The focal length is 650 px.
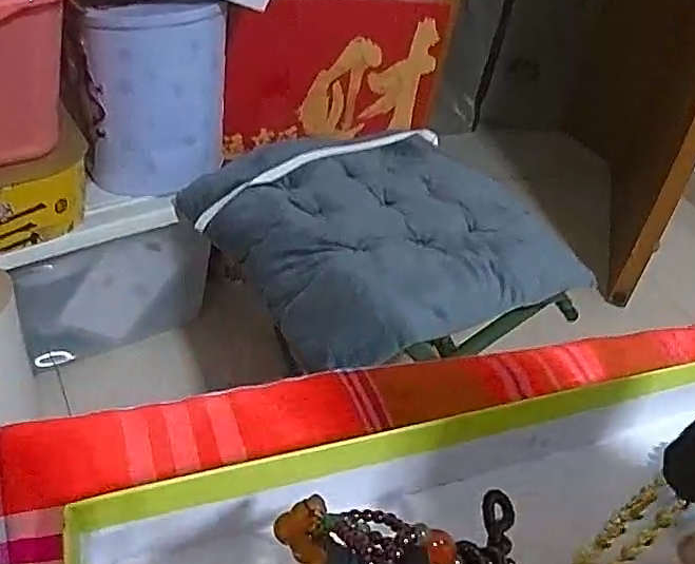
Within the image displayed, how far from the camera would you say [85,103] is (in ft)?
2.570

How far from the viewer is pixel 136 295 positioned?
2.937 ft

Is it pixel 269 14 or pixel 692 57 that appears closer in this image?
pixel 269 14

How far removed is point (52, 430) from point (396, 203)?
0.612 meters

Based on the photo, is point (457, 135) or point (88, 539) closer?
point (88, 539)

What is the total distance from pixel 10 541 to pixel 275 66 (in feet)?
2.786

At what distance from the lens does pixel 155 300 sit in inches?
36.57

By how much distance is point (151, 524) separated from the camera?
16.6 centimetres

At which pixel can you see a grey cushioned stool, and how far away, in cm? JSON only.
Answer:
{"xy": [379, 240], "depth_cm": 70.1}

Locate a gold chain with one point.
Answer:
(621, 536)

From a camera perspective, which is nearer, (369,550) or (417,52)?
(369,550)

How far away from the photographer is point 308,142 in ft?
2.861

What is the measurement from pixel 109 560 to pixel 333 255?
52.3cm

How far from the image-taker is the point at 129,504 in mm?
160

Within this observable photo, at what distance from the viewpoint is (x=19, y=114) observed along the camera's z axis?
652 millimetres

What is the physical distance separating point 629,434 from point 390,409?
0.099 meters

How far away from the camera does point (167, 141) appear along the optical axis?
81.3 cm

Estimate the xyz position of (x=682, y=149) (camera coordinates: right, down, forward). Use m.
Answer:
(0.583, -0.256, 1.027)

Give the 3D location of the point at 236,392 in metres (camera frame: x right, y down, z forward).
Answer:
(-0.041, 0.040, 0.233)
